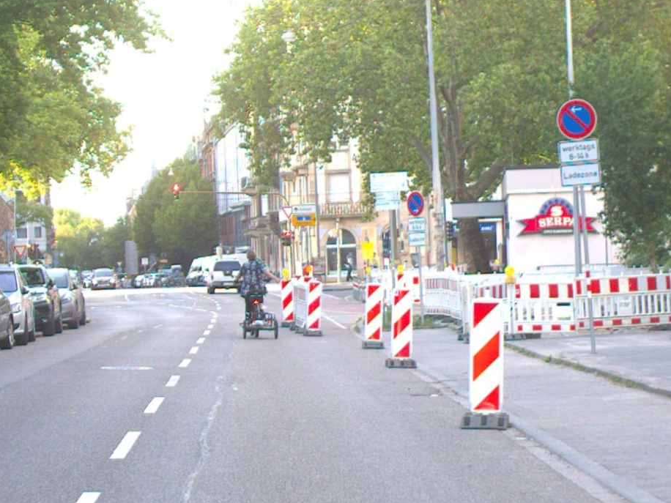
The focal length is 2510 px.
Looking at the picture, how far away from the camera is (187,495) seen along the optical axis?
658 inches

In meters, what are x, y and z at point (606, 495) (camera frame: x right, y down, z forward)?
(1.80, 1.61, 16.68)

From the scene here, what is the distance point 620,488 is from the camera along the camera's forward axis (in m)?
17.3

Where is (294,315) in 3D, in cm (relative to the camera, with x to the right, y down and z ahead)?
(-84, 132, 5166)

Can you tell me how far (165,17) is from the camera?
61830mm

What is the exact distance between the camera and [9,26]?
6252 centimetres

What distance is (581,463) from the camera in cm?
1944

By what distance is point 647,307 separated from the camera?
45748 mm

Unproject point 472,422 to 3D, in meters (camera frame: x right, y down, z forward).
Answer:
(1.34, 1.65, 24.42)

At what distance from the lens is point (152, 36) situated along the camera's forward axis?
6182cm

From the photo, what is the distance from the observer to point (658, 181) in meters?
60.4

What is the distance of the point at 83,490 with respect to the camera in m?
17.1
